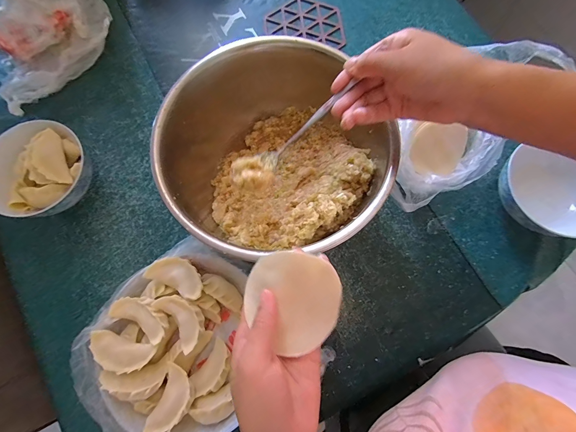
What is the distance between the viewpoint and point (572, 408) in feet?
0.635

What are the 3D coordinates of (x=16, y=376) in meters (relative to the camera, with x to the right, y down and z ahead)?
(-0.346, 0.205, 0.368)

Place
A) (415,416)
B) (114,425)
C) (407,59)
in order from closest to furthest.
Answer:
(407,59)
(415,416)
(114,425)

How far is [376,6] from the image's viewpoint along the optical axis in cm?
48.3

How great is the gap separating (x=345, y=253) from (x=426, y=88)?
0.705 feet

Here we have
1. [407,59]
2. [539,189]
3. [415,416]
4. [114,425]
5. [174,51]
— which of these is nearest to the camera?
[407,59]

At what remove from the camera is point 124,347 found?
0.304 m

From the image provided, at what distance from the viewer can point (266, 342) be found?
207mm

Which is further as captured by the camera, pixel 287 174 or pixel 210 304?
pixel 287 174

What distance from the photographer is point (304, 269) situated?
224 millimetres

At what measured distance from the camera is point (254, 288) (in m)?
0.236

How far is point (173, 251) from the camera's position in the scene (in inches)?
13.41

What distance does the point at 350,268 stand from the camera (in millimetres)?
375

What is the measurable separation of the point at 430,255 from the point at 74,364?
0.427 metres

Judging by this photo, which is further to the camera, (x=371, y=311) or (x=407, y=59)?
(x=371, y=311)

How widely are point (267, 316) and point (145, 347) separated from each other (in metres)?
0.176

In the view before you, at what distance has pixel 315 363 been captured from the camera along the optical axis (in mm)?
228

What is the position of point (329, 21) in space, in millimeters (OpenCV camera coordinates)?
(68, -316, 474)

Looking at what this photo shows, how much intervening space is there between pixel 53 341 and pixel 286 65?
1.507 ft

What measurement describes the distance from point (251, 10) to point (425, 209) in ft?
1.391

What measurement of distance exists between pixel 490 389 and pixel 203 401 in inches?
10.80

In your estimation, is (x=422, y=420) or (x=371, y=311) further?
(x=371, y=311)

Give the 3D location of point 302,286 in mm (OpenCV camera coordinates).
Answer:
(11, 55, 226)
